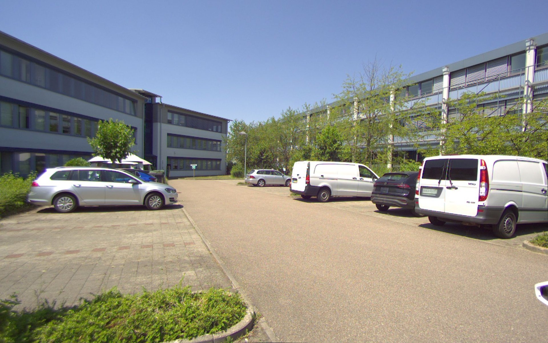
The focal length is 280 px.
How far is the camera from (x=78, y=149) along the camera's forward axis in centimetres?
2536

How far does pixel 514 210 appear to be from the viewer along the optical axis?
6707mm

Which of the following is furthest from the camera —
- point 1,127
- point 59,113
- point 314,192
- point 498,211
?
point 59,113

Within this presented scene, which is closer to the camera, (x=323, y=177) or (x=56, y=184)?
(x=56, y=184)

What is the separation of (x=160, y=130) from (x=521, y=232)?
3979 centimetres

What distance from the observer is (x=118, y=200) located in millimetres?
9685

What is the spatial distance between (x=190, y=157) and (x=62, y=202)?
3640 cm

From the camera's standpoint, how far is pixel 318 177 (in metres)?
13.1

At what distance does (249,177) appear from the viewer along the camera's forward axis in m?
23.5

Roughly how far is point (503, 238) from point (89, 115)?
31228mm

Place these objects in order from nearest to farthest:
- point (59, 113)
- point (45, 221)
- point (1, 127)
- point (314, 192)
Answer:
point (45, 221) → point (314, 192) → point (1, 127) → point (59, 113)

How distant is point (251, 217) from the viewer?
8523 millimetres

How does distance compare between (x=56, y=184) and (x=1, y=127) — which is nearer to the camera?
(x=56, y=184)

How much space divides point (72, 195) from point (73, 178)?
0.55 m

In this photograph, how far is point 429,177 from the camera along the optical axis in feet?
23.8

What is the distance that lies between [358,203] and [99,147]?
1097cm

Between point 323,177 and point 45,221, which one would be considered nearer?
point 45,221

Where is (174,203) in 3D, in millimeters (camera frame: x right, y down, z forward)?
(-4242, 1175, 11715)

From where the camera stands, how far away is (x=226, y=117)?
168 feet

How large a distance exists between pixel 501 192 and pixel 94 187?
1158 cm

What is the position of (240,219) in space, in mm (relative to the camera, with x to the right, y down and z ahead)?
(-1016, 1280, 8065)

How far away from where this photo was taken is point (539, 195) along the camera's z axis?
718 centimetres

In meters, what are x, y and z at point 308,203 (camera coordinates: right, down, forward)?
(1.34, 1.20, 11.74)
